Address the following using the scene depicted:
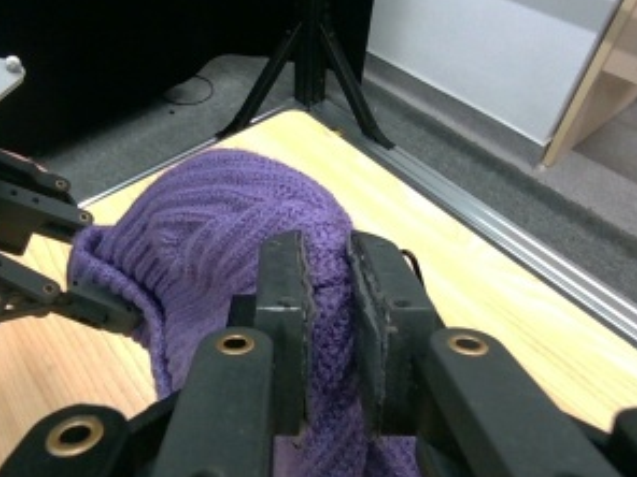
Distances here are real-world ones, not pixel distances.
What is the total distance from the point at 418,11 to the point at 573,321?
4.364 ft

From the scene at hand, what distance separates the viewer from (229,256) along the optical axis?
0.138 m

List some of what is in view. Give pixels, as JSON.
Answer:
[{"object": "knit", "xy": [207, 241]}]

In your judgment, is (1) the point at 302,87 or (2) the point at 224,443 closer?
(2) the point at 224,443

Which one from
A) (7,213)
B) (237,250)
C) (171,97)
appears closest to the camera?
(237,250)

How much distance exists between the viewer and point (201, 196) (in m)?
0.161

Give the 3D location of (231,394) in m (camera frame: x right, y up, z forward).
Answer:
(-0.011, -0.020, 0.059)

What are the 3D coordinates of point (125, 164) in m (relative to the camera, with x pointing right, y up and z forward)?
(-0.621, 0.239, 1.466)

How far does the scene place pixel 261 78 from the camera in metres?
1.493

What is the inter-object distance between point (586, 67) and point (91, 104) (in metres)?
1.423

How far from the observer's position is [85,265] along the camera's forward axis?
0.209m

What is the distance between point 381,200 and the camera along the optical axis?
521mm

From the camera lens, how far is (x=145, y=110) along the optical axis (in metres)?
1.651

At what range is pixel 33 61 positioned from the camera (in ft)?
4.046

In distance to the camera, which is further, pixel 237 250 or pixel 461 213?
pixel 461 213

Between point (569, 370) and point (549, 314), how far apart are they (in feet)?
0.175

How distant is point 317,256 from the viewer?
0.112 metres

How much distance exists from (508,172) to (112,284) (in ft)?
4.673
